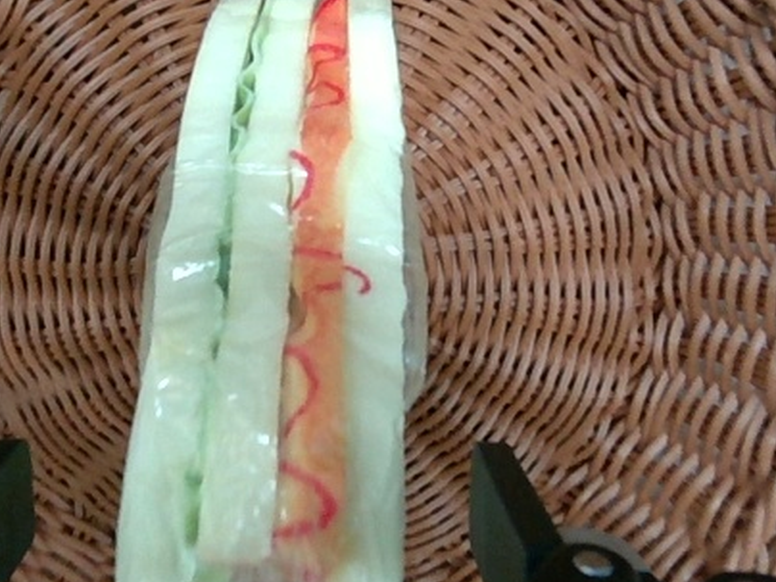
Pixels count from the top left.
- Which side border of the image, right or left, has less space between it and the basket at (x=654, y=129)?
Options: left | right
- right
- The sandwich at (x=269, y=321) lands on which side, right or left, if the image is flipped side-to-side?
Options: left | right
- right
